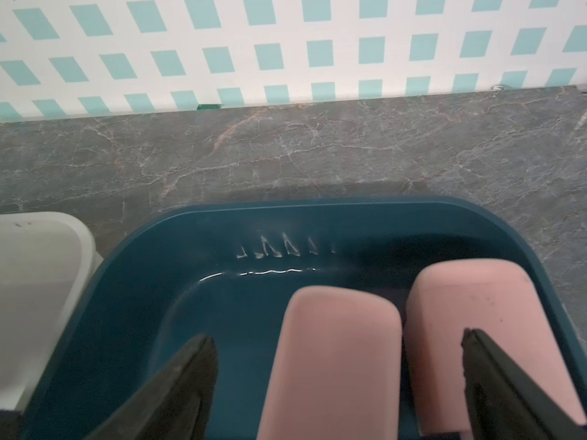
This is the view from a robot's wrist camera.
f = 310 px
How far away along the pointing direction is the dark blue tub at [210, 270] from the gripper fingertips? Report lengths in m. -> 0.117 metres
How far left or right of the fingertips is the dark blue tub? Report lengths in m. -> left 0.097 metres
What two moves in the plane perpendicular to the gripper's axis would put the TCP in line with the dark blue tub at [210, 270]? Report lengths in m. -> left 0.097 metres; down 0.071 metres
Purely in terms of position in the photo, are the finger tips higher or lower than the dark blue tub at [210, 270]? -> lower
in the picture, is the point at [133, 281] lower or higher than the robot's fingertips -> higher
